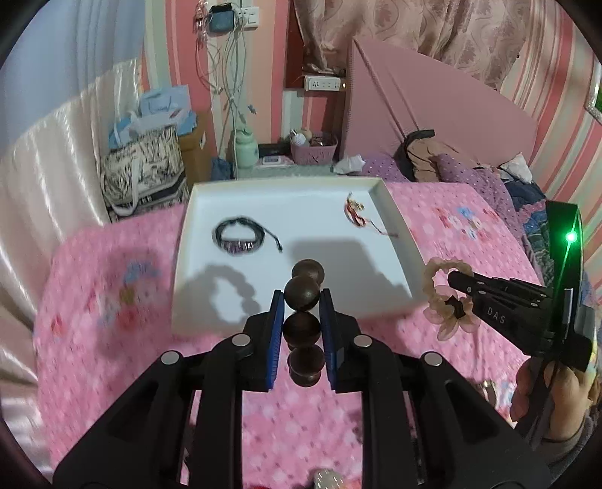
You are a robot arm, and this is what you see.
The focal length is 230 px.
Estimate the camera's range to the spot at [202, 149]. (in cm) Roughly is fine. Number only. 73
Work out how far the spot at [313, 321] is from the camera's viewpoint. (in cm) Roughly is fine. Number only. 11
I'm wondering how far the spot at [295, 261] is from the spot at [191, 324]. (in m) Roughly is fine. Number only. 0.16
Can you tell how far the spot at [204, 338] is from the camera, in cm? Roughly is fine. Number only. 24
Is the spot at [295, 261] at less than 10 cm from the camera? No.
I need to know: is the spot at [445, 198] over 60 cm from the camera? No.
